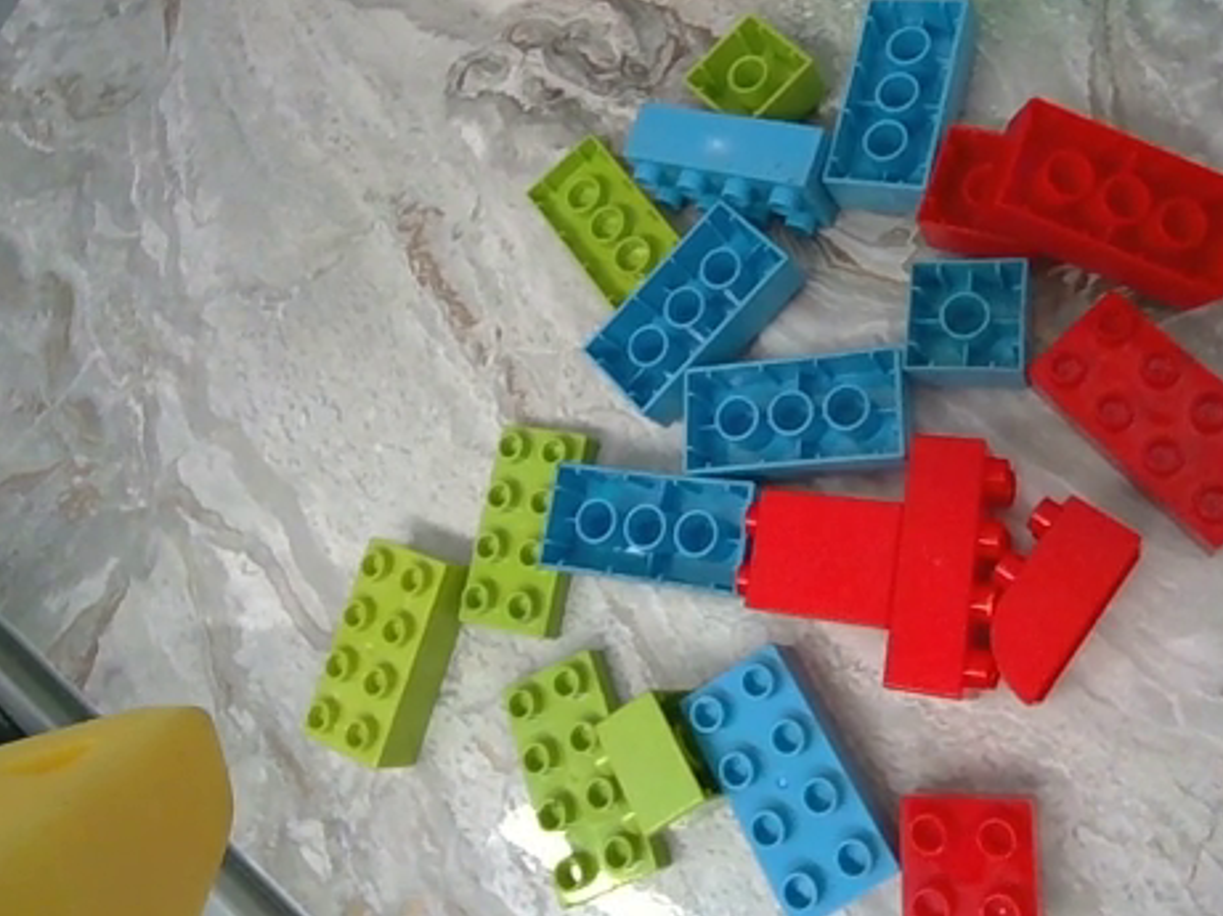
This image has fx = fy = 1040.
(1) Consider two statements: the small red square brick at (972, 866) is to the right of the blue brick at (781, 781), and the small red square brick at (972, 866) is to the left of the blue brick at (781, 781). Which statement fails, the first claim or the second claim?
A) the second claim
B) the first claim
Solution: A
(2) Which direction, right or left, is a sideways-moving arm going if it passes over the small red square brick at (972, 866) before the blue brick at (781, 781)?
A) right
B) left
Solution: B
